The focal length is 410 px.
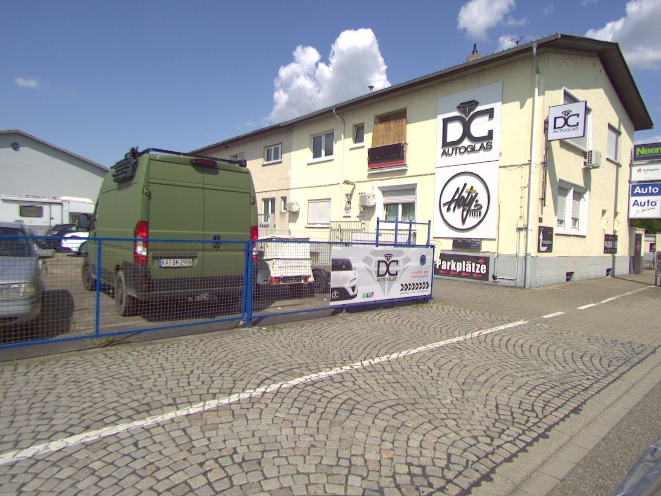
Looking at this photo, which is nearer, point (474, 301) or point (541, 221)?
point (474, 301)

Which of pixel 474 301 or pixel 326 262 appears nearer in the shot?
pixel 326 262

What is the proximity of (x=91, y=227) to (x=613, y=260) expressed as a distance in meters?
19.6

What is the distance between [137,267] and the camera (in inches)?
199

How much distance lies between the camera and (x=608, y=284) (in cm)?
1408

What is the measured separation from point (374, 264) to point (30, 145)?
29.4 m

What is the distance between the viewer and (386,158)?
17.0 m

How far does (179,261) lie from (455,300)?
6.30 meters

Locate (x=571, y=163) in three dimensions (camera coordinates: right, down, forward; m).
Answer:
(8.35, -2.81, 14.12)

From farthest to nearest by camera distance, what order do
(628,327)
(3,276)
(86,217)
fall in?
(86,217) > (628,327) > (3,276)

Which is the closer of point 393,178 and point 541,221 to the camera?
point 541,221

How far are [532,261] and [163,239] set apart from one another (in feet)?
36.8

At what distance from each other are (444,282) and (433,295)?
344cm

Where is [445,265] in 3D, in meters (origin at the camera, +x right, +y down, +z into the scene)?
(4.23, 0.61, 15.06)

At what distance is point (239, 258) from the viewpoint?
656 cm

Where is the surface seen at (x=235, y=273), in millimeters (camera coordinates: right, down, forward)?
(-1586, 418, 6903)

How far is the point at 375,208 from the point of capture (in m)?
17.8

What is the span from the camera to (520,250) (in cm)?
1306

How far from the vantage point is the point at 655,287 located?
14.1m

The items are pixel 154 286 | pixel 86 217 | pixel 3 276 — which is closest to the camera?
pixel 3 276

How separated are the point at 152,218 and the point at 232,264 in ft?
4.34

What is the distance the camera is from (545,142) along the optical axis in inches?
496

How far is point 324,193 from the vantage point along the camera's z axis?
20276 mm
